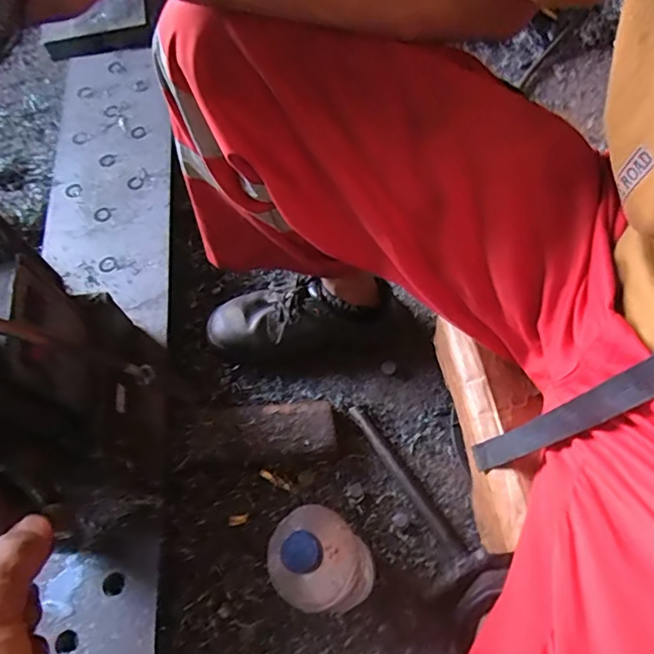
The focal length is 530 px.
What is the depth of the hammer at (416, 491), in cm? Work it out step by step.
Opposite edges: (357, 405), (459, 576)
Real size across the line of sight ≈ 26.9 cm
Apparent size = sqrt((459 - 357)^2 + (576 - 405)^2) = 199 px
Distance from the camera = focal length * real size / apparent size = 530 * 26.9 / 199 = 71.6 cm
